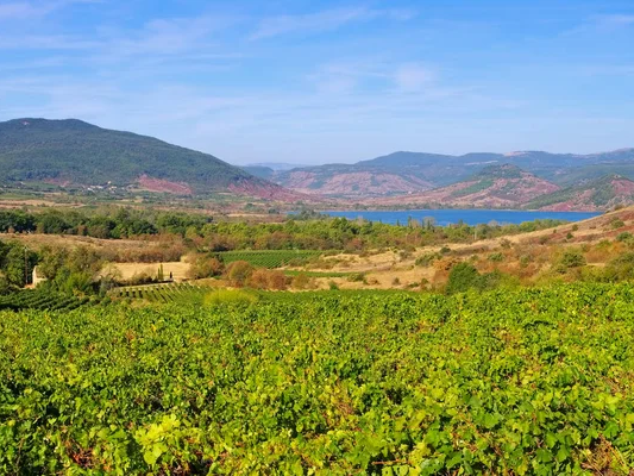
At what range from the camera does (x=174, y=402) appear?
416 inches

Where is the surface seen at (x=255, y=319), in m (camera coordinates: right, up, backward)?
(-2.60, -3.43, -25.64)

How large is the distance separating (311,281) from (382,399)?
66.6 meters

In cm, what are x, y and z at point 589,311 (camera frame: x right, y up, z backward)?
(1034, -278, -2298)

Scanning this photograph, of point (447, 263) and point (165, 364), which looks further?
point (447, 263)

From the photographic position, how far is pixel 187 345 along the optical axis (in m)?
18.7

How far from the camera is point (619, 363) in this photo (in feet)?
41.9

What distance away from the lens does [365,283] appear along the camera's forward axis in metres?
75.1

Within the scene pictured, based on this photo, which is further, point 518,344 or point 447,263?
point 447,263

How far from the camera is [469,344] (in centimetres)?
1692

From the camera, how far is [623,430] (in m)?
6.70

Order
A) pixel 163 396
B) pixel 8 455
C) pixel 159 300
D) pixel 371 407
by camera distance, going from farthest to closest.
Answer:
pixel 159 300 > pixel 163 396 > pixel 371 407 > pixel 8 455

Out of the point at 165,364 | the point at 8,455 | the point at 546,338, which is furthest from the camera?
the point at 546,338

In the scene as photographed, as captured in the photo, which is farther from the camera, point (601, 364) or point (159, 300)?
point (159, 300)

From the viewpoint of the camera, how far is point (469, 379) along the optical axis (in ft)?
38.4

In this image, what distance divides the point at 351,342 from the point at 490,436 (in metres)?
11.9

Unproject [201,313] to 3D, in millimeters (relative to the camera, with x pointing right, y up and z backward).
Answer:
(-5297, -3473, -28038)

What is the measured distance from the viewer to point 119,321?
25.4m

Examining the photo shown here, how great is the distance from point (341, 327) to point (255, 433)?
1522cm

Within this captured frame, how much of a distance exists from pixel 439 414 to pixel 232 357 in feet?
28.2

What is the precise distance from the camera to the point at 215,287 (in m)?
76.2

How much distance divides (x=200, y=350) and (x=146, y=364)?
2.20 meters

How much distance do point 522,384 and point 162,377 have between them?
23.3ft
